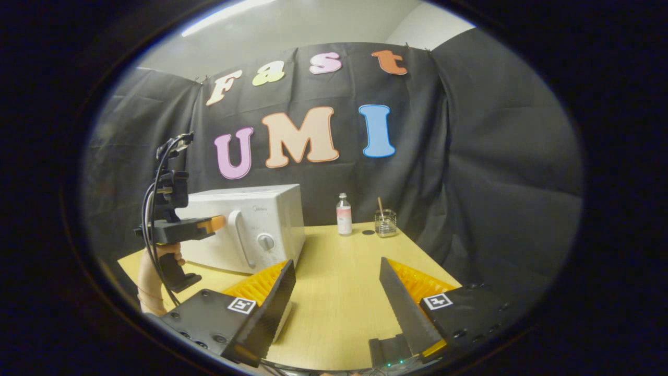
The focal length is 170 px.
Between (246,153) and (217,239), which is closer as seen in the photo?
(217,239)

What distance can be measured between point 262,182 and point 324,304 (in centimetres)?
70.7

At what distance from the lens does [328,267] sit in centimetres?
44.0

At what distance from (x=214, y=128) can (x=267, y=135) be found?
16.58 inches

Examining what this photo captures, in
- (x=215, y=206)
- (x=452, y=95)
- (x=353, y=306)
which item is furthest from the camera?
(x=452, y=95)

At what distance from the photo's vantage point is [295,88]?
72.2 cm

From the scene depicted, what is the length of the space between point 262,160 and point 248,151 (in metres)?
0.104

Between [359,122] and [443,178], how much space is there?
56.1 cm

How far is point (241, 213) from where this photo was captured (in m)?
0.336

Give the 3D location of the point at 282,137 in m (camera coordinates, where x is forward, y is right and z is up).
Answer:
(0.755, -0.265, 0.307)

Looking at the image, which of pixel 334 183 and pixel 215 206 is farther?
pixel 334 183

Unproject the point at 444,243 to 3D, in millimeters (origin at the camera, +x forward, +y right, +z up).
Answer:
(787, 635, -333)

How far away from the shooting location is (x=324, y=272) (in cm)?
40.8

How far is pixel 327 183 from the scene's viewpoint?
2.597 feet

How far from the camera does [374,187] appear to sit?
795 mm

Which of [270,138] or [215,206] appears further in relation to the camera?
[270,138]

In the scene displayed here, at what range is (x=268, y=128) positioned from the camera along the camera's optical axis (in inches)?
29.49

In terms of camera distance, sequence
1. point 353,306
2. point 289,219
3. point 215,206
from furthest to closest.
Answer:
point 289,219, point 215,206, point 353,306

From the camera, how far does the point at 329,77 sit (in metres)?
0.706

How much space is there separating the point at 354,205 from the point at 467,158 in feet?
2.131

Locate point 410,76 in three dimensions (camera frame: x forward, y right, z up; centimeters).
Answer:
(67.5, 43.6, 77.1)

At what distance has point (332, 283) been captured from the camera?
1.161 ft

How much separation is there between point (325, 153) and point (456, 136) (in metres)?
0.696
